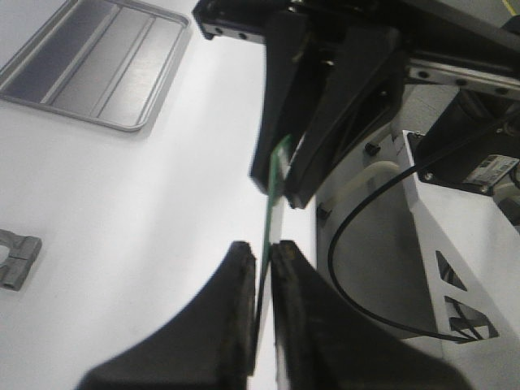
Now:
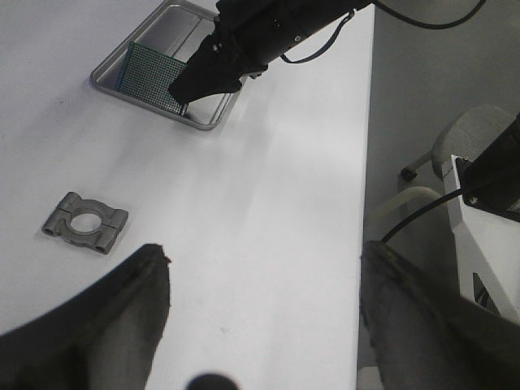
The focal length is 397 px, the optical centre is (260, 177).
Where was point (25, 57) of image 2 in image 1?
out of view
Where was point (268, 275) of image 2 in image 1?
hidden
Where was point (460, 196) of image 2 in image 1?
[415, 173]
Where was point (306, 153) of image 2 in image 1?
[250, 145]
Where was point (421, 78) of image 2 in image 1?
hidden
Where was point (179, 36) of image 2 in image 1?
[99, 27]
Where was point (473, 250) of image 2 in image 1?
[433, 227]
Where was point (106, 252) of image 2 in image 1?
[16, 288]
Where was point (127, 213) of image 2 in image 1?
[39, 239]
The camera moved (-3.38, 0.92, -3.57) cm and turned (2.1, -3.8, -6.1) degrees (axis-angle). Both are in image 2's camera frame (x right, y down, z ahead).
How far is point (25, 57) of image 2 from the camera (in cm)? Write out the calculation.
In image 1: out of view, so can't triangulate
Estimated depth ≈ 43.2 cm
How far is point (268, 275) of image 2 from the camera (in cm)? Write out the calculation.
In image 1: hidden, so can't triangulate
Estimated depth ≈ 34.7 cm
